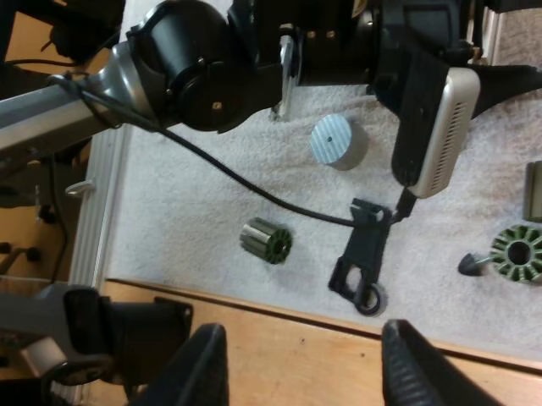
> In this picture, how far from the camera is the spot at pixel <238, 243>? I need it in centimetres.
About 59.7 centimetres from the camera.
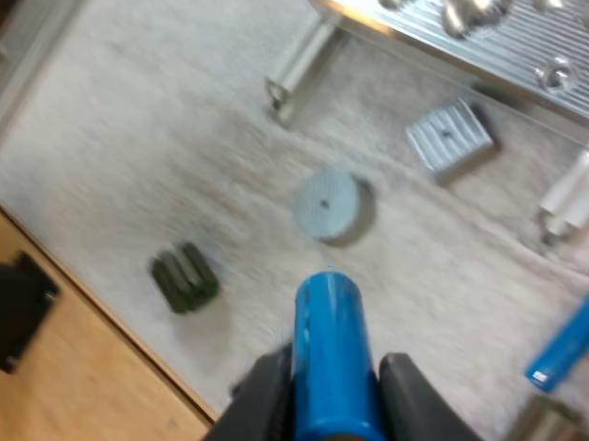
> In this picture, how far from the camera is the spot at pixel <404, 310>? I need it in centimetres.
About 36.5 centimetres from the camera.
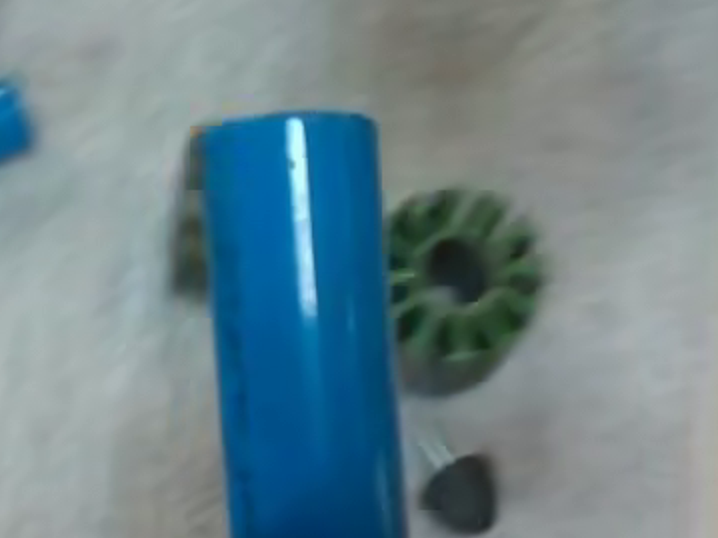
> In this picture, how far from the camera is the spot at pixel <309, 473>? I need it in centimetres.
About 9.8 centimetres from the camera.
